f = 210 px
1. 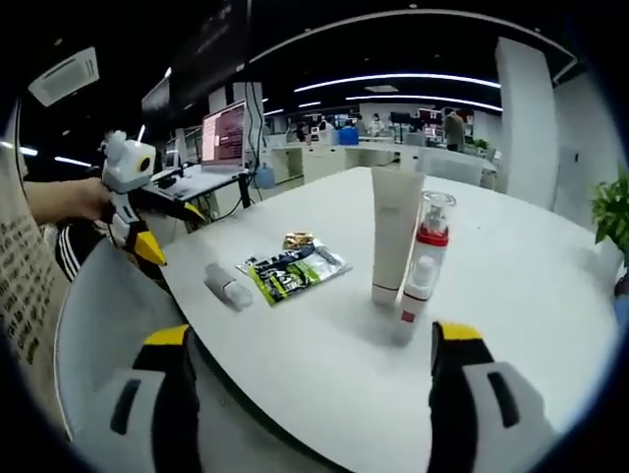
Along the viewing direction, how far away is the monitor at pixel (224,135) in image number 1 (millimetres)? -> 624 millimetres
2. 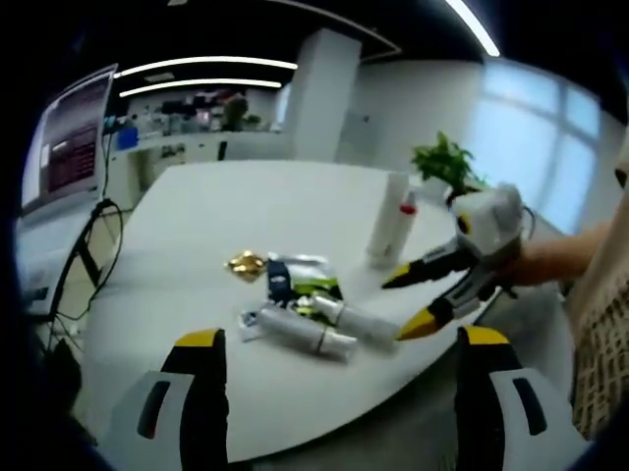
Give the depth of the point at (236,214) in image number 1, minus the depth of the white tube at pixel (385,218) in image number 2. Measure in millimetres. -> 309 millimetres
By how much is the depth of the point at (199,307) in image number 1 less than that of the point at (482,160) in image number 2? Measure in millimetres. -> 1467 millimetres
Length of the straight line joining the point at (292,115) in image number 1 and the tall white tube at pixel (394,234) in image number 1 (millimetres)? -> 5438 millimetres
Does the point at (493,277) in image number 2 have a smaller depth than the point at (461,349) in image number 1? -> Nope
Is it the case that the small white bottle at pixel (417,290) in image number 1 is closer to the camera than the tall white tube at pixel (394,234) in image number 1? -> Yep
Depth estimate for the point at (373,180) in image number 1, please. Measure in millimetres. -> 216 millimetres
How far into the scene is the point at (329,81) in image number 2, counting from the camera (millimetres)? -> 2210 millimetres
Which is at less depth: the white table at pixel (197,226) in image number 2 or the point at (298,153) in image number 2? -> The white table at pixel (197,226) in image number 2
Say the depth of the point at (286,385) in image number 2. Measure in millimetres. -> 184 millimetres
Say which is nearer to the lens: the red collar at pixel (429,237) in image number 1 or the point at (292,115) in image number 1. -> The red collar at pixel (429,237) in image number 1
